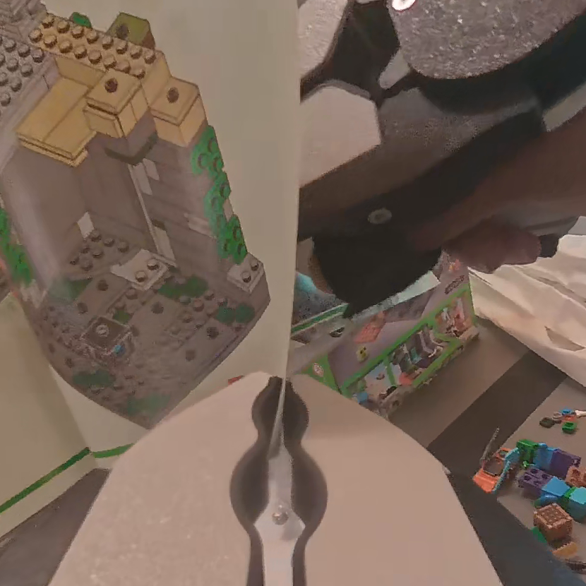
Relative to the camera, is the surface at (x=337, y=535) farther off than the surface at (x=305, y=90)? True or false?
false
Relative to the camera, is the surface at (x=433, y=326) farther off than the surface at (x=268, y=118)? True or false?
true
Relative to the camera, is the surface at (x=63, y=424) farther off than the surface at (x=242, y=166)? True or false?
true
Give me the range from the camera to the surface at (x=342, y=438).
10.0 cm
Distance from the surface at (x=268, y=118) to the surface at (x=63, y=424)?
13.7 cm
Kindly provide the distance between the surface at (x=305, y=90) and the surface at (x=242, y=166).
3.3 cm
